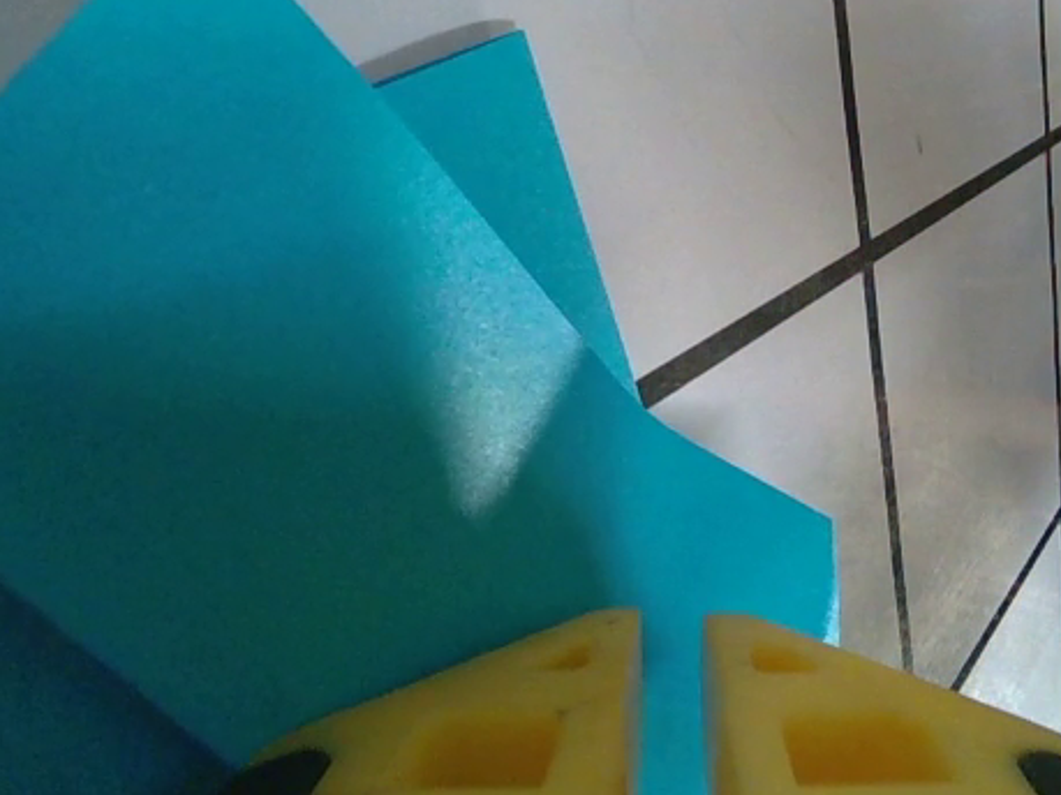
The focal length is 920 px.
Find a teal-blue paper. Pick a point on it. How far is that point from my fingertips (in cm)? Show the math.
Where the fingertips would meet: pixel (666, 657), depth ≈ 9.4 cm
Teal-blue paper: pixel (257, 417), depth ≈ 6.6 cm
Forward = object depth - fingertip depth = 6.6 - 9.4 = -2.8 cm
Right of the fingertips ≈ -3.0 cm
Down from the fingertips ≈ -2.7 cm
Total distance = √(forward² + right² + down²) = √((-2.8)² + (-3.0)² + (-2.7)²) = 4.9 cm
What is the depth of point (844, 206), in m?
0.14
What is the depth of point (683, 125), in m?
0.11
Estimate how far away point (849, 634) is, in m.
0.15
